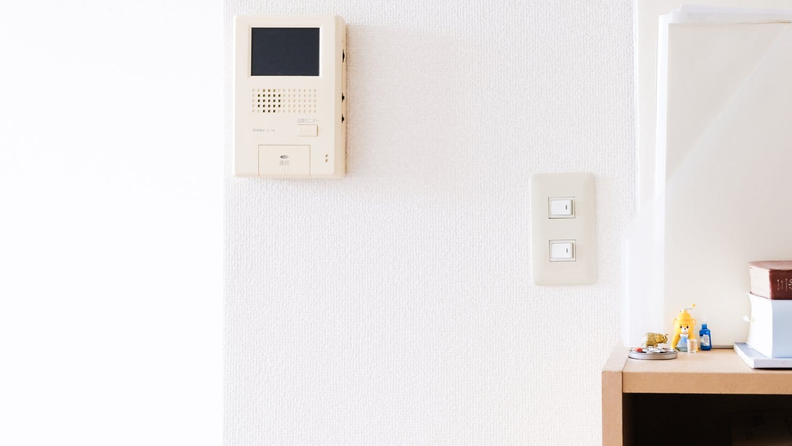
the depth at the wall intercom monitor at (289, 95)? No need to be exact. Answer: 104 cm
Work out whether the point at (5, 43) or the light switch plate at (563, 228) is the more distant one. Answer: the point at (5, 43)
